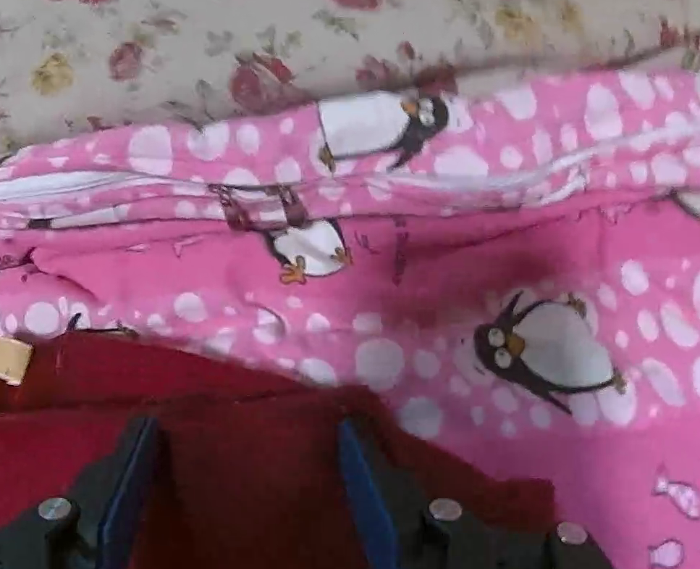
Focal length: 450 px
Could you estimate how far the spot at pixel 302,366 is from the camera? Reply in plain English.
Somewhere near 15.0 cm.

If I drew a straight line from the spot at pixel 62,555 to the spot at pixel 541,77, how long would it be? Reply in plain English.
It's about 20.7 cm.

How far is the spot at pixel 274,338 from where the picture was taken? Reply in plain English.
Maybe 15.8 cm.

Quick sanity check: the spot at pixel 402,105 more than 20 cm out from the camera? Answer yes or no.
No

Depth comparison between the spot at pixel 541,77 and the spot at pixel 62,555: which is farther? Reply in plain English.
The more distant is the spot at pixel 541,77.

is the spot at pixel 573,101 further away than 9 cm from cam
Answer yes or no.
Yes

